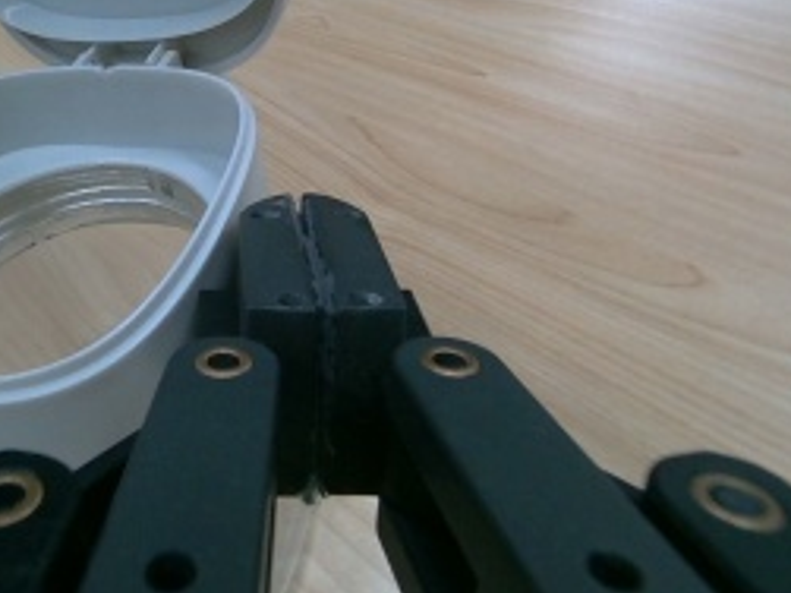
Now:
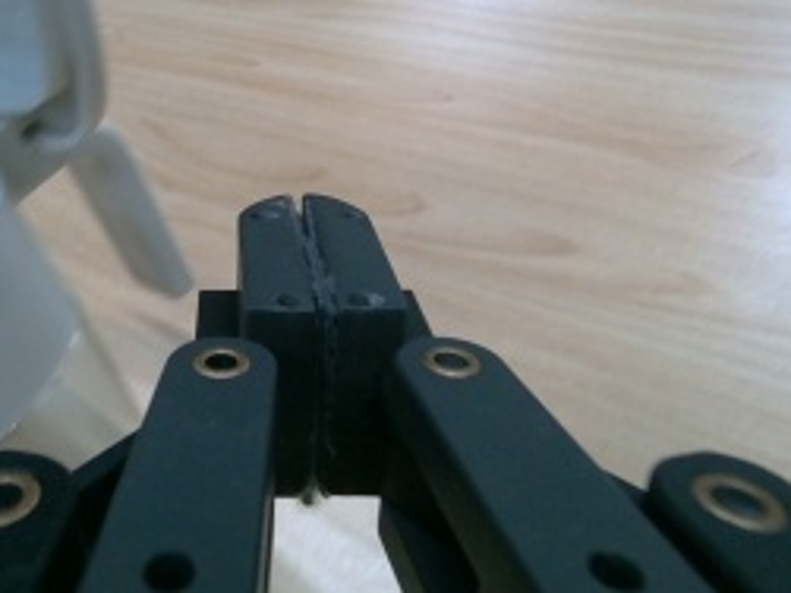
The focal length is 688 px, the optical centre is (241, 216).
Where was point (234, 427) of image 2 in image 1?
on the gripper
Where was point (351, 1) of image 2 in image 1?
[598, 17]
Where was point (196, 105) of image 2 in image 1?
[411, 111]
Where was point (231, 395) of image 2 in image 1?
on the gripper
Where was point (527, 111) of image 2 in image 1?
out of view
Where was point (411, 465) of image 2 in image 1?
on the gripper
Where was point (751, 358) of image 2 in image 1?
out of view
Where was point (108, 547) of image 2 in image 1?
on the gripper
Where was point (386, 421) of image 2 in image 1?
on the gripper
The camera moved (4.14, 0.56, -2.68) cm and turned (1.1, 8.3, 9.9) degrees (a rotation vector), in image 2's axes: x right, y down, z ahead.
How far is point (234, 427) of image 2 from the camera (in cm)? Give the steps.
Same point in image 1: it moves with the camera, so can't triangulate
Depth by eye: about 6.3 cm
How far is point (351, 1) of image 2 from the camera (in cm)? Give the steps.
Same point in image 1: (598, 17)
Lens distortion: small
With the camera's turn undone = (598, 17) rotated by (-1.1, -8.3, -9.9) degrees = (443, -4)
Shift in x = 443 - 351 = 92 px
Pixels from centre = 443 - 241 = 202 px
Depth = (focal length * move right - pixels from centre * move ahead) / shift = (688 * 4.14 - 202 * (-2.68)) / 92 = (2848.32 - (-541.36)) / 92 = 3389.68 / 92 = 36.8 cm
